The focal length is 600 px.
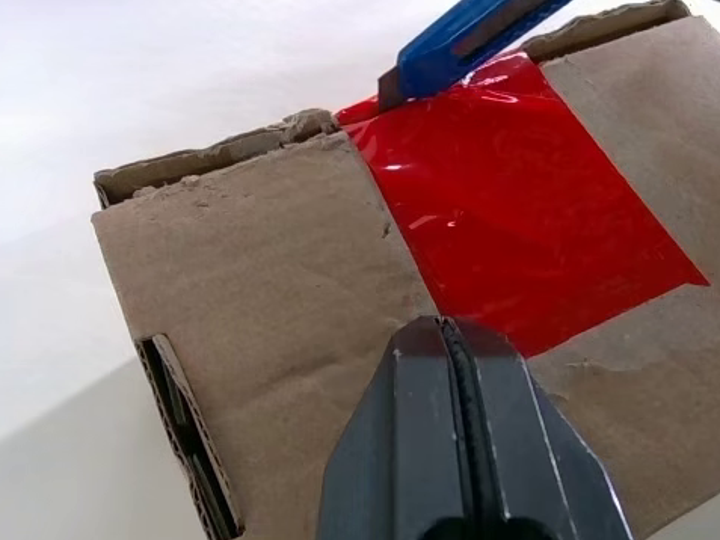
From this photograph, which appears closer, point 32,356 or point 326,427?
point 326,427

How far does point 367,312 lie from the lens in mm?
110

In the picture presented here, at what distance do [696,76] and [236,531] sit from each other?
0.485 ft

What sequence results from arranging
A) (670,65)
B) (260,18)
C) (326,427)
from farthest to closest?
(260,18)
(670,65)
(326,427)

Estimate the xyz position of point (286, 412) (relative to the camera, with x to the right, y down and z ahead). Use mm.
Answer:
(-13, 25, 102)

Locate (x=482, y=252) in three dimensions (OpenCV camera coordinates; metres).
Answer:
(0.025, -0.003, 0.119)

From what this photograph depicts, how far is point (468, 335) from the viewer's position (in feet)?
0.26

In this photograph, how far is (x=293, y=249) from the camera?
116 mm

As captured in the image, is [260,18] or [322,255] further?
[260,18]

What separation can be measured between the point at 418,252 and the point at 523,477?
0.07 meters

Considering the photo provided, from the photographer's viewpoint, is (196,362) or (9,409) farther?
(9,409)

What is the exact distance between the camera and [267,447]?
0.10 meters

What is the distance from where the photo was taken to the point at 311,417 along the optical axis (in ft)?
0.33

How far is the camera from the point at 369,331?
108mm

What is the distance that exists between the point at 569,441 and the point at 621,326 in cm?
5.4

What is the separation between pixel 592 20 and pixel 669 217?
0.213 feet

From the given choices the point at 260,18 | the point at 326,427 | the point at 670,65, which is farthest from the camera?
the point at 260,18

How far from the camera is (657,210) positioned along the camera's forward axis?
12.6 centimetres

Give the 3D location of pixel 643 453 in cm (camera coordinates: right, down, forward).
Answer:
(4.9, 3.1, 9.6)

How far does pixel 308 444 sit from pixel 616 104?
0.351ft

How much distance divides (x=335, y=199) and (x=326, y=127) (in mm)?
20

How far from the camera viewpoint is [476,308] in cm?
11.3

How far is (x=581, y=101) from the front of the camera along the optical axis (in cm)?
14.0
